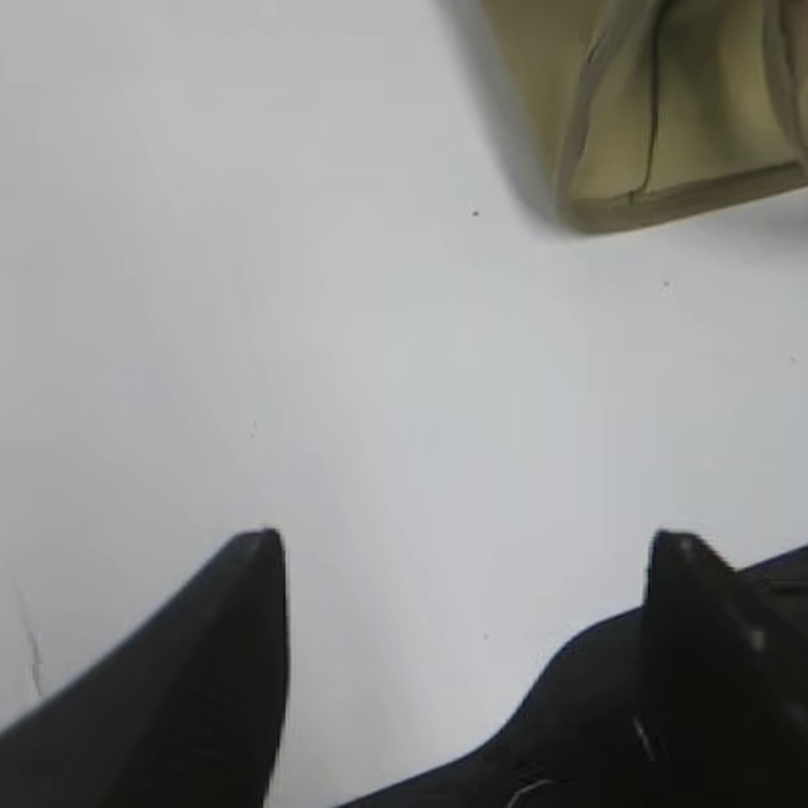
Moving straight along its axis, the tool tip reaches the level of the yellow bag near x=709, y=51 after 27.0 centimetres.
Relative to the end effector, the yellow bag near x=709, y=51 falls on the right.
